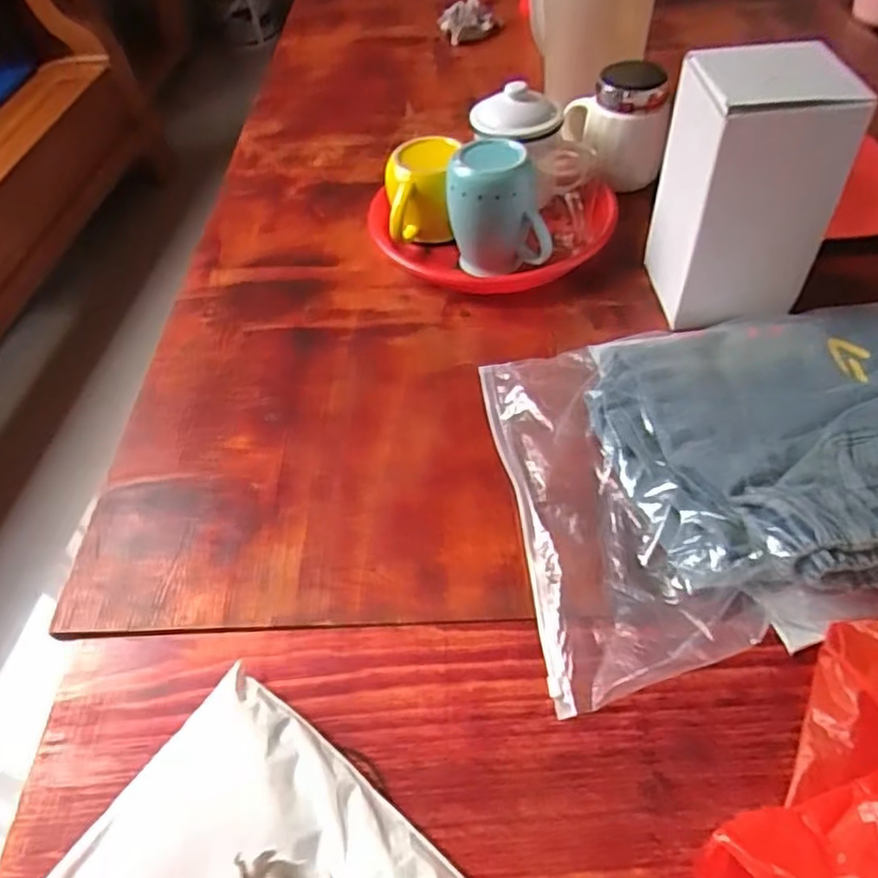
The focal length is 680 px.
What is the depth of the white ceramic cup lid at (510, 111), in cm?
68.8
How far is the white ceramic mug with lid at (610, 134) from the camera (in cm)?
74.3
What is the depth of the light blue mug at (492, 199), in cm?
66.0
